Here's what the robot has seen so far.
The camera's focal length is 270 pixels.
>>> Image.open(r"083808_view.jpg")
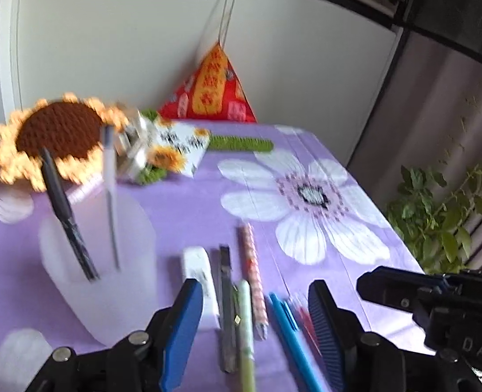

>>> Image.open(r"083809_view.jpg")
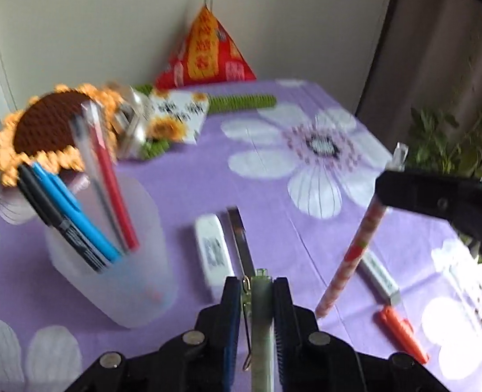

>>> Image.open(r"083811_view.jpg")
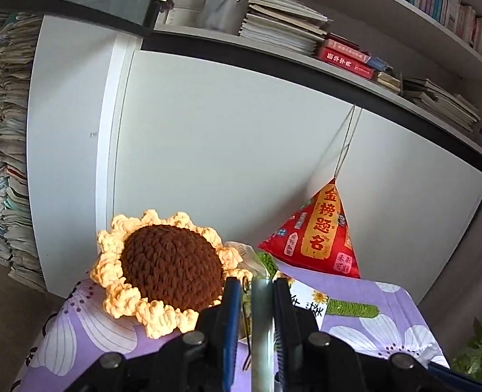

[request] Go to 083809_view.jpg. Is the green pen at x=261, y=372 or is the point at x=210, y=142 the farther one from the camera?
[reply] point at x=210, y=142
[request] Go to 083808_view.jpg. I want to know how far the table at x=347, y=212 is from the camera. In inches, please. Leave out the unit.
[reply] 14.4
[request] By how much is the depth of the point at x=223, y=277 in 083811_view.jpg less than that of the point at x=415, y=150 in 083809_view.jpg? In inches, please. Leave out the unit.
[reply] 6.3
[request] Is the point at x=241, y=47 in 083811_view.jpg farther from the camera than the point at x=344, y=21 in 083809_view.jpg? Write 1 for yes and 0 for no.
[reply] 0
